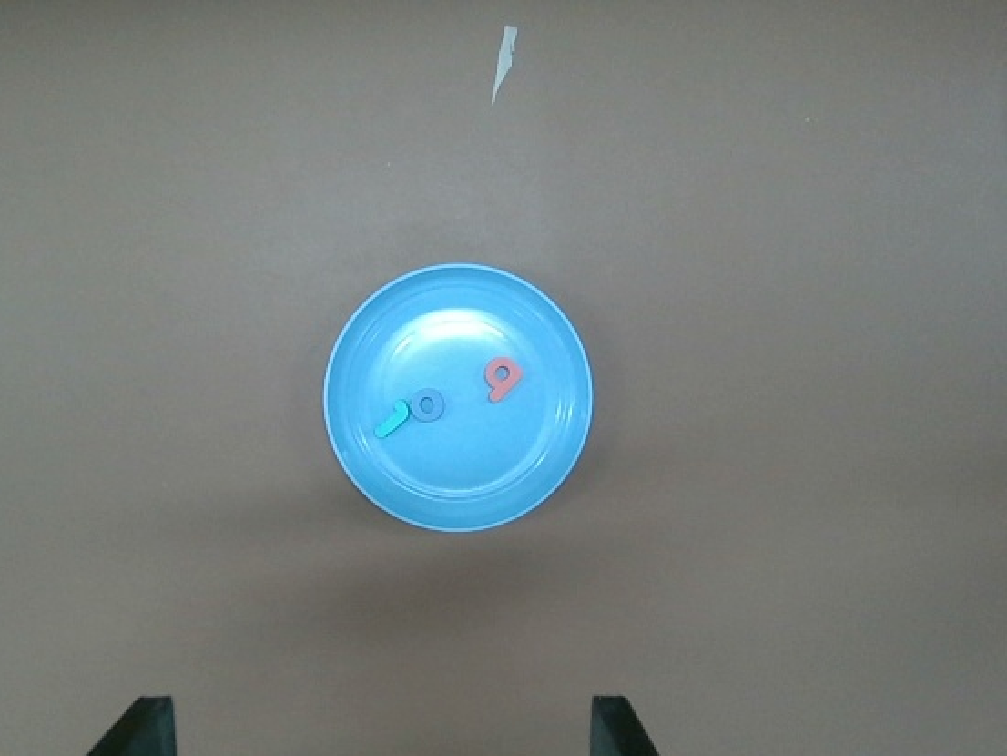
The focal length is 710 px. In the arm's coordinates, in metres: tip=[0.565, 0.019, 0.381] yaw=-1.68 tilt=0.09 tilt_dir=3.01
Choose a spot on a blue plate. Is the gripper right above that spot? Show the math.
Blue plate: at (461, 485)
Where the gripper would land: (417, 440)
Gap right in the picture ≈ 0.033 m
Gap up in the picture ≈ -0.036 m
Picture right, in the arm's axes = (cos(yaw), sin(yaw)) = (cos(-1.68), sin(-1.68)) = (-0.109, -0.994)
Picture up, in the arm's axes = (-sin(yaw), cos(yaw)) = (0.994, -0.109)
Move = gap right × picture right + gap up × picture up = 0.033 × (-0.109, -0.994) + (-0.036) × (0.994, -0.109) = (-0.039, -0.029) m
Goal = tip + move = (0.565, 0.019) + (-0.039, -0.029) = (0.526, -0.010) m
Distance to move = √((-0.039)² + (-0.029)²) = 0.049 m
Lined up (within 0.02 m)? 0.049 ≥ 0.02, so no
